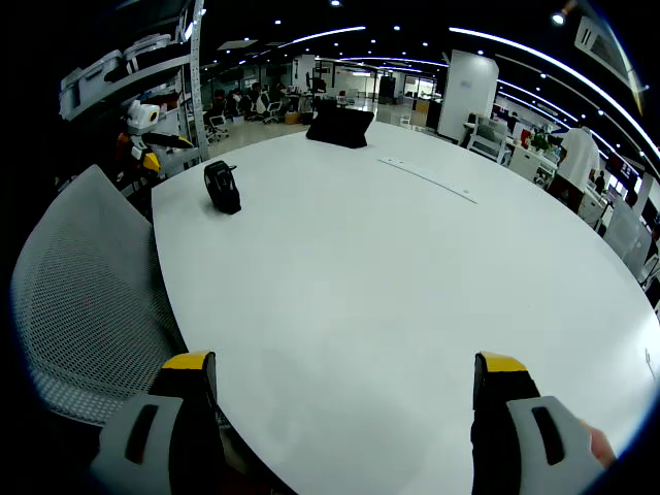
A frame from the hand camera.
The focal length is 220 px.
the depth at the spot at x=300, y=175 in centimetres?
47.8 cm
Find out if the spot at x=333, y=425 is farther than 21 cm from the camera
Reply YES or NO.
NO
what's the real distance the spot at x=164, y=206 to the spot at x=300, y=175
Report lengths in centimetres.
34.7 cm
